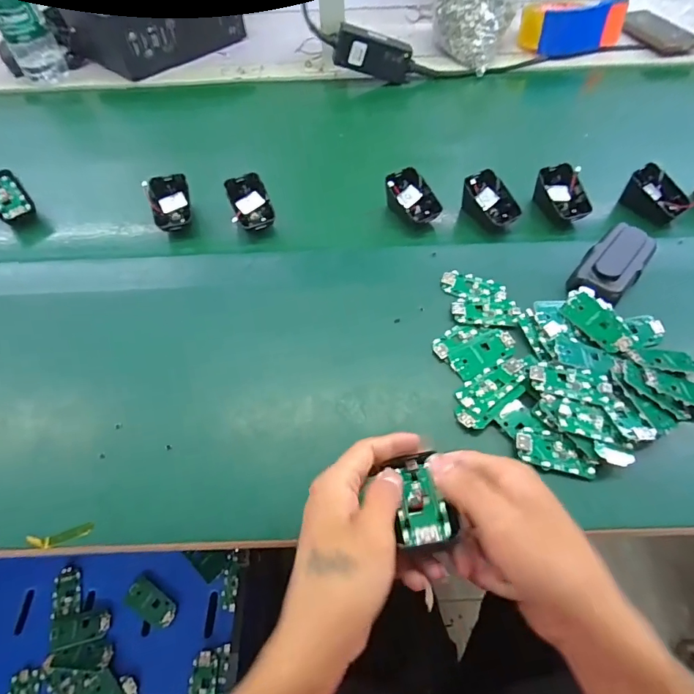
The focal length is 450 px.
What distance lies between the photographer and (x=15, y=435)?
37.9 cm

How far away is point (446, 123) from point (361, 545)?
0.72m

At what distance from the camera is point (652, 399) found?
1.216 ft

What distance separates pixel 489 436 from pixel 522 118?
650mm

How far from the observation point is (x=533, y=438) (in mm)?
367

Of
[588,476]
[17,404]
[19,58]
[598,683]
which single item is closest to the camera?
[598,683]

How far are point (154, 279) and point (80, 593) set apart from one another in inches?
14.83

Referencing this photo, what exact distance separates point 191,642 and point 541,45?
98.5cm

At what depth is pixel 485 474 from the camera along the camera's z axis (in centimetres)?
27.7

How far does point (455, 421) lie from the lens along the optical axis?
383 mm

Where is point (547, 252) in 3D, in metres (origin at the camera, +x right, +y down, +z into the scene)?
(0.213, -0.100, 0.475)

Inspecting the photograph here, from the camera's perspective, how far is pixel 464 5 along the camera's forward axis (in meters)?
0.69

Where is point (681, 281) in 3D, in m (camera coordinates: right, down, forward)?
(0.333, -0.065, 0.444)

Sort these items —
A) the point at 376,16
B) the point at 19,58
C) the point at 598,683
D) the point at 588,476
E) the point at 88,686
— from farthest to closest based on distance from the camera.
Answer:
the point at 376,16 → the point at 19,58 → the point at 88,686 → the point at 588,476 → the point at 598,683

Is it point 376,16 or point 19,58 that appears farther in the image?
point 376,16

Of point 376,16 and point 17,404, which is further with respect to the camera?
point 376,16

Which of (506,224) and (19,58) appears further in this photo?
(19,58)

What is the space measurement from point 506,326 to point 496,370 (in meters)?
0.05

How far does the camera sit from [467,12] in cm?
69.1

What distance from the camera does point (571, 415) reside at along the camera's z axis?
0.36m

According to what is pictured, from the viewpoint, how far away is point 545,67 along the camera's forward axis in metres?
0.77

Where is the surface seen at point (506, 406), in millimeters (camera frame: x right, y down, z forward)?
(136, 51, 382)

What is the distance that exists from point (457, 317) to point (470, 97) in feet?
1.66
